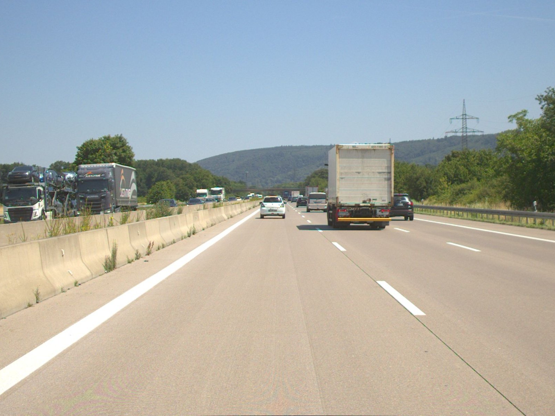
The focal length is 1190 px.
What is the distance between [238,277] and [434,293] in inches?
181

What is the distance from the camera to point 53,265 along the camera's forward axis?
18.1 meters

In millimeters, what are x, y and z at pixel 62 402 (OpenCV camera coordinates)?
(-1578, 1420, 8750)

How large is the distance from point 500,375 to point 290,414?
8.62ft

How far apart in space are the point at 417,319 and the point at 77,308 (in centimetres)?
456

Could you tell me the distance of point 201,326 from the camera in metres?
13.9

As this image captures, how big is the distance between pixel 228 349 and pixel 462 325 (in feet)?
11.9

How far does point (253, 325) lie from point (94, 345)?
7.94 feet

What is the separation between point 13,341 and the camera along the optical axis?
40.8 feet

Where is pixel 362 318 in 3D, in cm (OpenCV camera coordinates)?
(106, 136, 1477)

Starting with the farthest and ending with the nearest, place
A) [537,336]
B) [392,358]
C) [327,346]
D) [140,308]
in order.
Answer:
[140,308] → [537,336] → [327,346] → [392,358]

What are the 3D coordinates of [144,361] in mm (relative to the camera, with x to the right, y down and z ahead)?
(-1216, 1397, 10898)

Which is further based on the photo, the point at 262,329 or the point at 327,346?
the point at 262,329

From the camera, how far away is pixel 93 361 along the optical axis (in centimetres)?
1087

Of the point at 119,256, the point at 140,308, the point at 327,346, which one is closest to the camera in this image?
the point at 327,346

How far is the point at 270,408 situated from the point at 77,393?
5.26ft

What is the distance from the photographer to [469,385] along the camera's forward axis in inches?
380

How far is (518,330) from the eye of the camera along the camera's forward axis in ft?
44.6

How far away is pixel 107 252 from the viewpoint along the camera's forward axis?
915 inches

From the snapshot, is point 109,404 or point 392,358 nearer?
point 109,404

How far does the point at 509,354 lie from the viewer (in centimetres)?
1146

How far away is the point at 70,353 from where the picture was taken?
1149 cm

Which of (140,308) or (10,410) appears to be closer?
(10,410)
